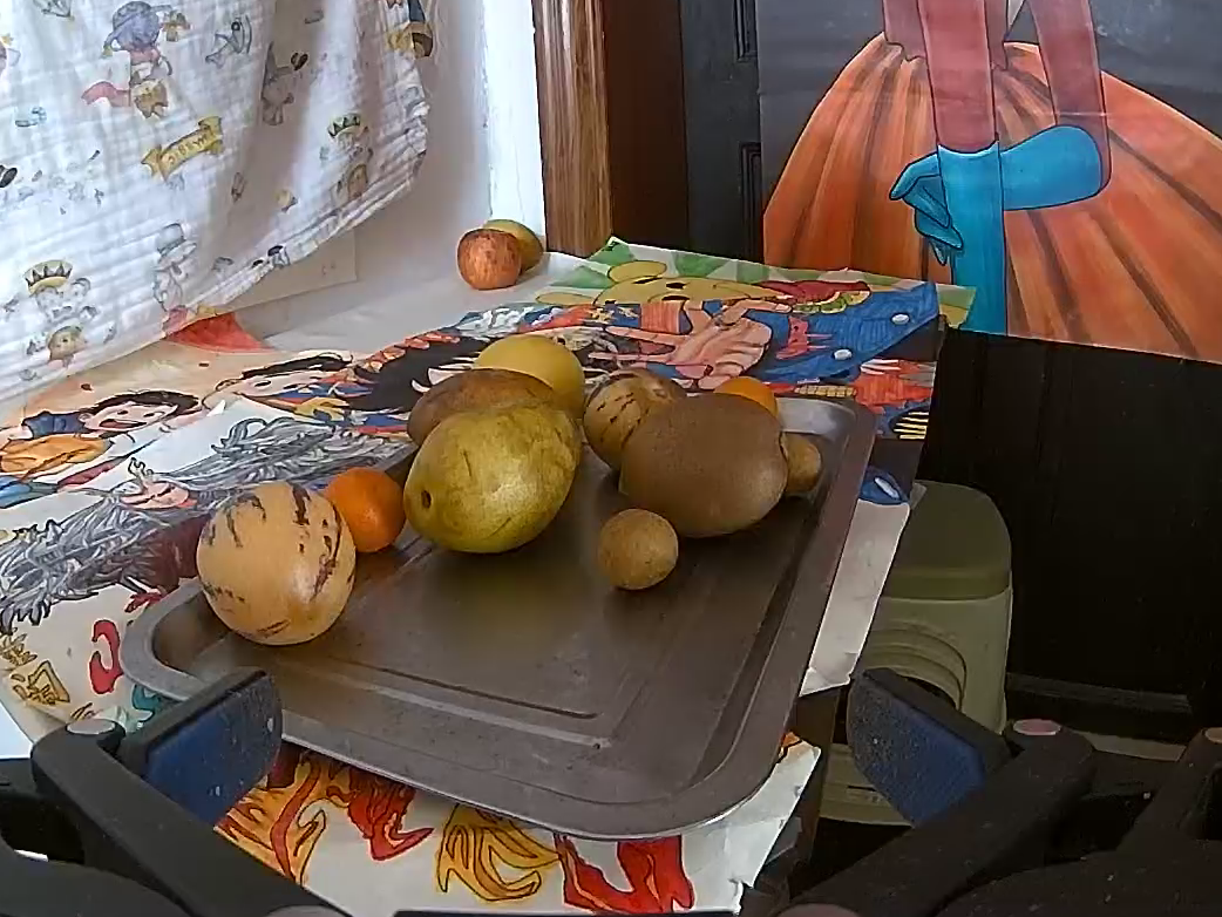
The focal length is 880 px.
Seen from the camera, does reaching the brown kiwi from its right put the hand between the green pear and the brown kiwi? no
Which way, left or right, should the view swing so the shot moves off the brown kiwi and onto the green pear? left
